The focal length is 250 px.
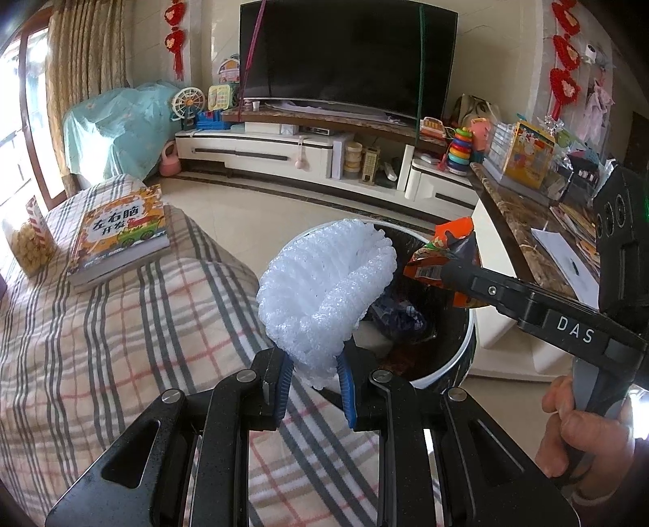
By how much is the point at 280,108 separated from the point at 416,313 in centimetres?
142.4

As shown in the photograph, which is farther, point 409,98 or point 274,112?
point 274,112

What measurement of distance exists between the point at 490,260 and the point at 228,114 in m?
1.522

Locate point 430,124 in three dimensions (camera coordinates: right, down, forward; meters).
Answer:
(0.582, -0.697, 0.985)

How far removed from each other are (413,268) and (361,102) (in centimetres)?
128.2

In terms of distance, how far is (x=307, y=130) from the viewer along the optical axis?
4.163 ft

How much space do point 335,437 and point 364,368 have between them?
10.4 cm

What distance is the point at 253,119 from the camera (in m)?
1.222

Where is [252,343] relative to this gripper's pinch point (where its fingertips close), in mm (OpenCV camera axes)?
(-46, 25, 54)

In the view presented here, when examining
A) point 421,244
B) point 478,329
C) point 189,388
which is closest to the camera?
point 189,388

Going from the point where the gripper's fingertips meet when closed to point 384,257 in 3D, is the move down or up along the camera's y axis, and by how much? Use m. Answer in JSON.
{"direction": "up", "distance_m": 0.039}

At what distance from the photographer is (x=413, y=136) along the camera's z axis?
1004 mm

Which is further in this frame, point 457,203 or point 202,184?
point 202,184

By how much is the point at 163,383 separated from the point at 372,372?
6.91 inches

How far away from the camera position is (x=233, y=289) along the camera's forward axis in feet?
0.755

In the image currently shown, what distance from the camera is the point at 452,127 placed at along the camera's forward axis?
997 millimetres

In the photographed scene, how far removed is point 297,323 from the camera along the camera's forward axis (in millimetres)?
86

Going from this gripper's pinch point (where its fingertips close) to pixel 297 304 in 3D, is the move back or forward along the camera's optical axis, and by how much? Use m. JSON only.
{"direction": "back", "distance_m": 0.038}

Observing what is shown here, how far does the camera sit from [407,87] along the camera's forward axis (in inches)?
36.99

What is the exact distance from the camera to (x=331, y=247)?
116 millimetres

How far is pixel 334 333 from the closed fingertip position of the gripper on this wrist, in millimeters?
46

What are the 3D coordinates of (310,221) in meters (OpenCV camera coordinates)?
(-0.009, -0.218, 1.201)

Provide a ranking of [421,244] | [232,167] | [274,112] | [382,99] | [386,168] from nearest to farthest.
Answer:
[421,244]
[382,99]
[274,112]
[386,168]
[232,167]

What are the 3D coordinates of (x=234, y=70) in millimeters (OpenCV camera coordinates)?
(-534, -1347, 1269)

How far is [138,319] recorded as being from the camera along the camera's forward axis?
0.197 meters

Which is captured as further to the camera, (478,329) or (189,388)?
(478,329)

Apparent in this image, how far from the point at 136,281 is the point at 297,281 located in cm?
23.5
